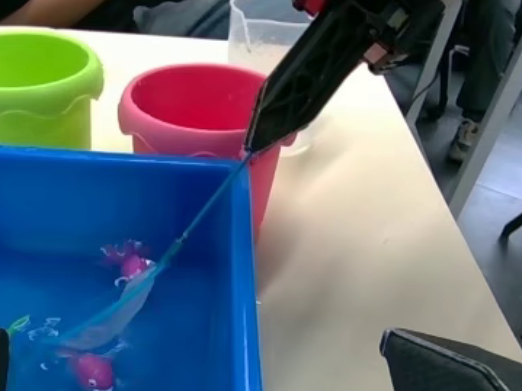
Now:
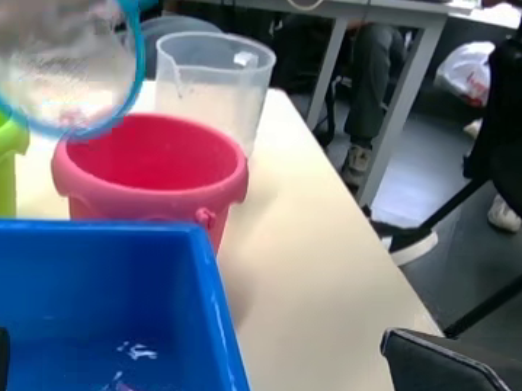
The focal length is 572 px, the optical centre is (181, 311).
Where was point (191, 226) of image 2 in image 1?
[233, 162]
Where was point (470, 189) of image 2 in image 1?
out of view
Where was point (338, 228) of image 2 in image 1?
[399, 188]
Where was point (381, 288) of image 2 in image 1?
[436, 244]
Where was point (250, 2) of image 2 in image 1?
out of view
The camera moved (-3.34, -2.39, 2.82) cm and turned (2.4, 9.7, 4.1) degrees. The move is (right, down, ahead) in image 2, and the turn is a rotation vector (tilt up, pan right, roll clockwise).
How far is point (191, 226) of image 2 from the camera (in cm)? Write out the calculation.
In image 1: (233, 162)
Lens distortion: small
Corrected for the turn = (233, 162) rotated by (-2.4, -9.7, -4.1) degrees = (126, 187)
Disparity in x = 126 − 191 = -65 px
Pixels from centre = 126 − 181 = -55 px
Depth = (focal length × move right − pixels from centre × move ahead) / disparity = (572 × (-3.34) − (-55) × 2.82) / (-65) = (-1910.48 − (-155.1)) / (-65) = -1755.38 / (-65) = 27.0 cm
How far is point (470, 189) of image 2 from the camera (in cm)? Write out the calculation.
In image 1: out of view, so can't triangulate
Depth ≈ 141.6 cm
